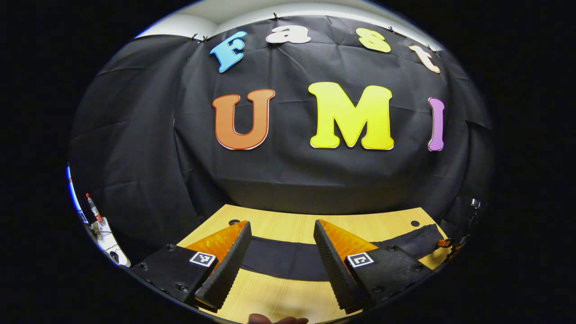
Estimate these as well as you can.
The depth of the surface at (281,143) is 55.4 cm.
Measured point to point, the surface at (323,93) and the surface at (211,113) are 53.1 cm apart.
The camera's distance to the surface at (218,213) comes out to 60.0 cm.
